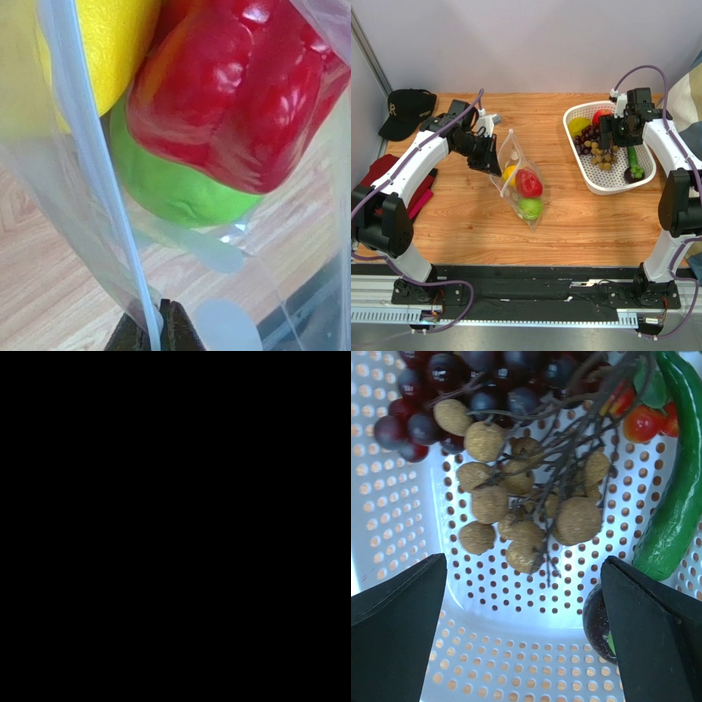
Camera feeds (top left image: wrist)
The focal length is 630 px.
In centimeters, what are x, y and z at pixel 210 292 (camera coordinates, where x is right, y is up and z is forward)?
(2.2, -7.2, 38.3)

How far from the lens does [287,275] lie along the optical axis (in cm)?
41.8

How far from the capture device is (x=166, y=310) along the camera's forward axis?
0.442 ft

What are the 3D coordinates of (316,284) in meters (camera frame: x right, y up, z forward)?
(0.099, -0.077, 0.437)

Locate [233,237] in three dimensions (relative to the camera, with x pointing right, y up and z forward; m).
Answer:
(0.035, -0.039, 0.380)

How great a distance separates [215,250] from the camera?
374 mm

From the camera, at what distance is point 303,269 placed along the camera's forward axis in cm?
42.5

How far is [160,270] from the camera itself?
1.167 feet

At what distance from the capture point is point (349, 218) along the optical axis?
1.427 feet

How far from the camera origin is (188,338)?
0.380 feet

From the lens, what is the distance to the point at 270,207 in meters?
0.389

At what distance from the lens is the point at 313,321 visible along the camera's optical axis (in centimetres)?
44.6

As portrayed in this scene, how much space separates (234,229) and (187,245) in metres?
0.035
